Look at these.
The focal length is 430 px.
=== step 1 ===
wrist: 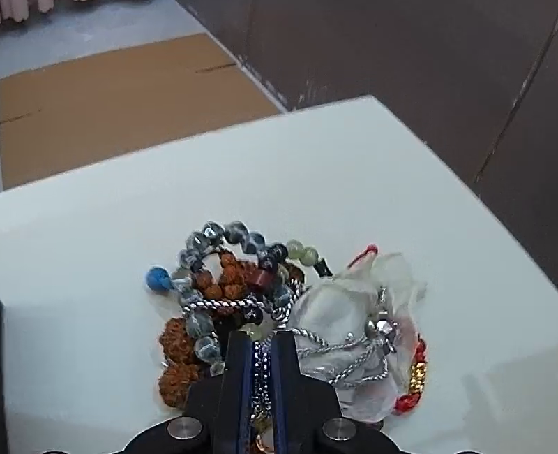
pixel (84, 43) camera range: 1173 mm.
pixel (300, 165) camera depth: 251 mm.
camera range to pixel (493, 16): 506 mm.
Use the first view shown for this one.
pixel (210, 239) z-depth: 171 mm.
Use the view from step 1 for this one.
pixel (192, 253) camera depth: 165 mm.
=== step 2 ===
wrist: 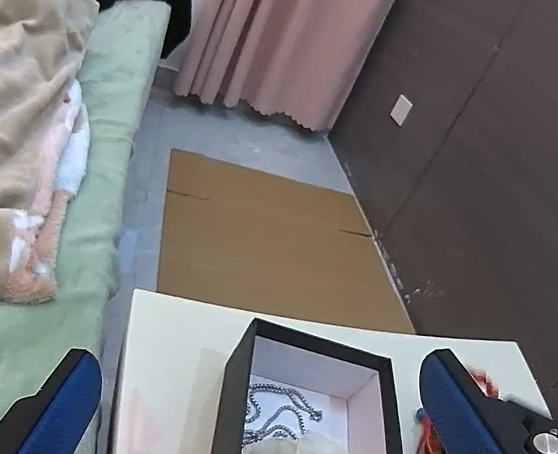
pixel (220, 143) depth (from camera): 1503 mm.
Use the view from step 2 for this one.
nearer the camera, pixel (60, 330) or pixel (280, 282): Pixel (60, 330).
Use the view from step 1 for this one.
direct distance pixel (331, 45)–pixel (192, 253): 785 mm.
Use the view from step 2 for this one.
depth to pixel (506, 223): 913 mm.
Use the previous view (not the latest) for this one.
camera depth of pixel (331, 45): 833 mm.
